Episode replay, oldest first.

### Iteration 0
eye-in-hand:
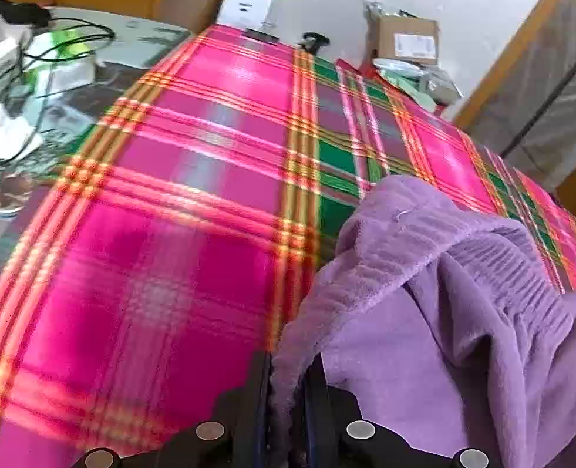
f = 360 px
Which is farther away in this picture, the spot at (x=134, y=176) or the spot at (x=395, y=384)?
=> The spot at (x=134, y=176).

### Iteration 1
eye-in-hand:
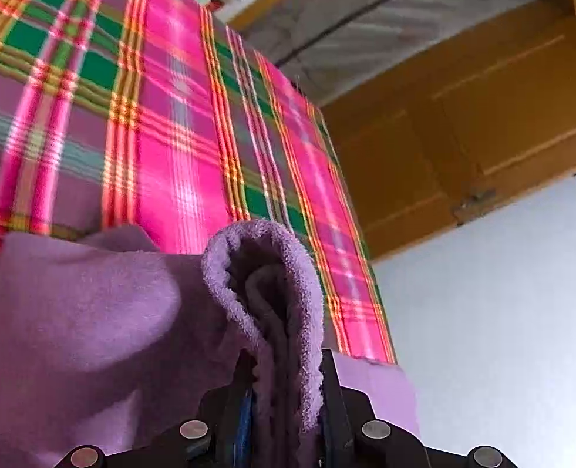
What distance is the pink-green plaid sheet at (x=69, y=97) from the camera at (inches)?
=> Approximately 8.8 inches.
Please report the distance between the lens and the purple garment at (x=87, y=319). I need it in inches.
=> Approximately 5.3 inches.
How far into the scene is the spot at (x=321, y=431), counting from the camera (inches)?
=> Approximately 3.0 inches.
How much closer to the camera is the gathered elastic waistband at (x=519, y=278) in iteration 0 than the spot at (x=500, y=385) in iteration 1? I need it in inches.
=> 36.1 inches.
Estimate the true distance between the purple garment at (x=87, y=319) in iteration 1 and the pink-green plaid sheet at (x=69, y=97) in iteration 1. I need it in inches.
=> Approximately 7.2 inches.
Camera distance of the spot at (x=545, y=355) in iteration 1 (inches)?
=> Approximately 40.4 inches.
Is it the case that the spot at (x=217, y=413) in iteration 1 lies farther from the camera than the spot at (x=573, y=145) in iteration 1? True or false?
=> False.
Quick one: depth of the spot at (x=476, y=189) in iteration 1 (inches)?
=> Approximately 48.5 inches.
